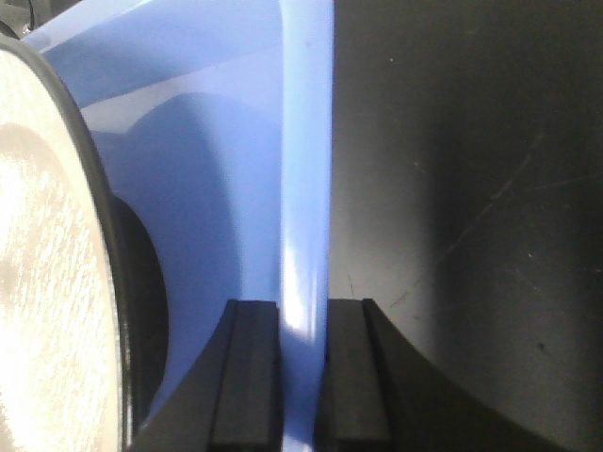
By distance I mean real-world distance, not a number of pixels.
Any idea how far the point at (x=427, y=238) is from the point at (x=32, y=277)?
234 mm.
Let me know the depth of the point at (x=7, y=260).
207 mm.
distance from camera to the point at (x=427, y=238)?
319 mm.
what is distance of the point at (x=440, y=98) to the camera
327 mm.
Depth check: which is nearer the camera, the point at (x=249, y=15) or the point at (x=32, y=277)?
The point at (x=249, y=15).
